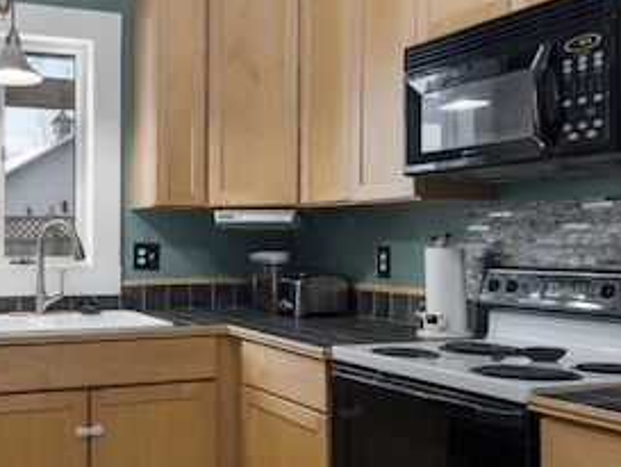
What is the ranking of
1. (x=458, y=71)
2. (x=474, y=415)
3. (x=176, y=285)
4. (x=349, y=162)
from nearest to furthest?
1. (x=474, y=415)
2. (x=458, y=71)
3. (x=349, y=162)
4. (x=176, y=285)

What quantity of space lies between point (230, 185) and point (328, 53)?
0.61 m

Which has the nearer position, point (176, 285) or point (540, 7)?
point (540, 7)

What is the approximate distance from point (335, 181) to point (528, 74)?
0.91 metres

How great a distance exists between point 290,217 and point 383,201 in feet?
1.85

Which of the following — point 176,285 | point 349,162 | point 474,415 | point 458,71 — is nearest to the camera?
point 474,415

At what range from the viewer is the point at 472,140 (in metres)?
2.29

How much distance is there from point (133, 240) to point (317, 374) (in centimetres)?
126

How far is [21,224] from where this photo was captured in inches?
125

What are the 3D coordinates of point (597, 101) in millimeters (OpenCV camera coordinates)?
(622, -293, 1976)

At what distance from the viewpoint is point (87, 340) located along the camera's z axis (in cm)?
264

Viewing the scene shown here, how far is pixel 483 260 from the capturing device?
107 inches

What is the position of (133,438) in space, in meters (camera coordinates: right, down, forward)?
(-0.61, 0.70, 2.72)

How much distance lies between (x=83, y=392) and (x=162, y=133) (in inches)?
41.1

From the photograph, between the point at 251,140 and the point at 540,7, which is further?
the point at 251,140

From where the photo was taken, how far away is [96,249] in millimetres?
3261

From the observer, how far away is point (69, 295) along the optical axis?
10.5 feet

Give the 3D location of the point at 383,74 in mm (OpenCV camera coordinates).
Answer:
(218, -503, 2677)

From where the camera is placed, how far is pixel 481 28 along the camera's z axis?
89.5 inches

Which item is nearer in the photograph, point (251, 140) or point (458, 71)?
point (458, 71)

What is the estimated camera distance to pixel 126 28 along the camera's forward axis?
131 inches

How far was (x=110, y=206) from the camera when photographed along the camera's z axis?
10.8 ft

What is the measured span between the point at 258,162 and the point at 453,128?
978 mm
